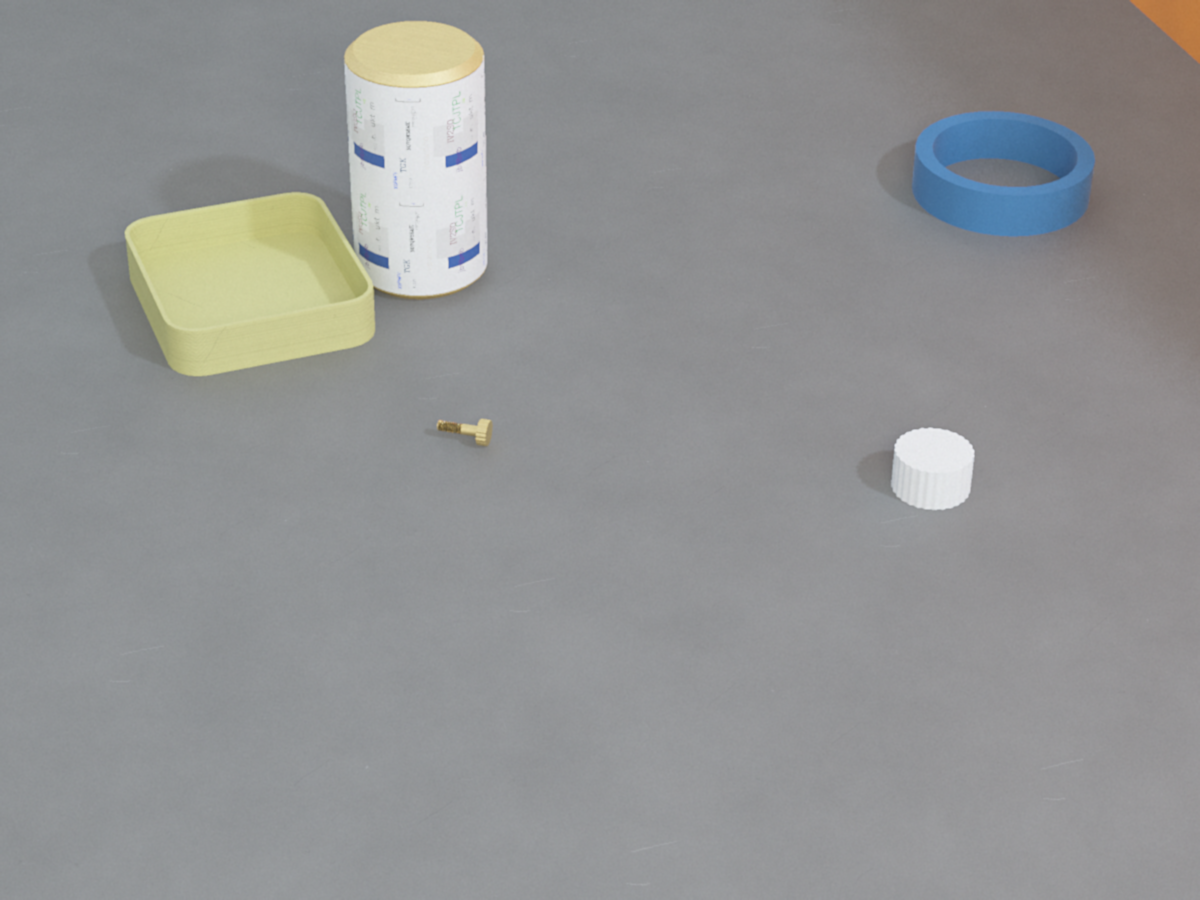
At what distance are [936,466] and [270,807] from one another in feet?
1.096

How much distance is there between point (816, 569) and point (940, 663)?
7.6 centimetres

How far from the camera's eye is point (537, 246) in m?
1.275

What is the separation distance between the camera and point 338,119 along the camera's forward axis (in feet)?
4.552

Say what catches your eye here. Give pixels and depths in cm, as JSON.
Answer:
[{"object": "bolt", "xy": [470, 430], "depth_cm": 112.5}, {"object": "cap", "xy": [932, 468], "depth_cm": 108.4}]

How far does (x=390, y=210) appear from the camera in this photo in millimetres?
1201

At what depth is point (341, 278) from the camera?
1.241 m

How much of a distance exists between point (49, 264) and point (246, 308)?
11.4 centimetres

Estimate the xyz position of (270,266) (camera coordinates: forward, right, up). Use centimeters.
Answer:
(125.0, -16.5, 9.2)

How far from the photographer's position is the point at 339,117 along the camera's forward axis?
1389 millimetres

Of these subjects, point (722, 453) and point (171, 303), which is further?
point (171, 303)

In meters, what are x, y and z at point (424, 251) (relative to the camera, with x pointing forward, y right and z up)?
(1.212, -0.085, 0.096)

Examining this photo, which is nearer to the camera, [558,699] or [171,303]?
[558,699]

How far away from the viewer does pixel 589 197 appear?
51.89 inches

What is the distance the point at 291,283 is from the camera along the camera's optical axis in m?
1.237

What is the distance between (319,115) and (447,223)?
216 mm

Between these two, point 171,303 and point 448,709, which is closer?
point 448,709

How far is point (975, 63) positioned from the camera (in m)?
1.455
